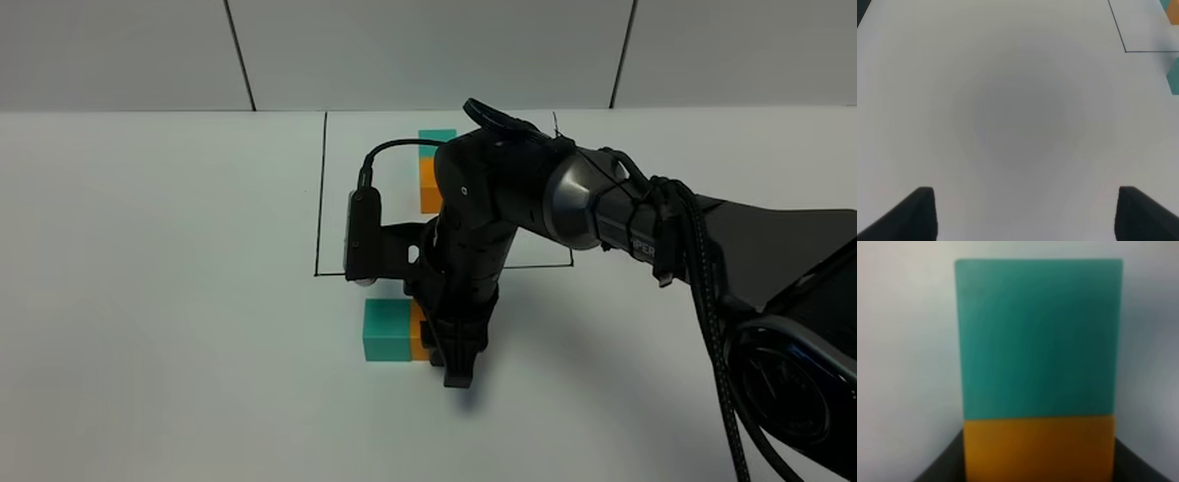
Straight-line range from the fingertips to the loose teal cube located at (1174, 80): 39.7 centimetres.
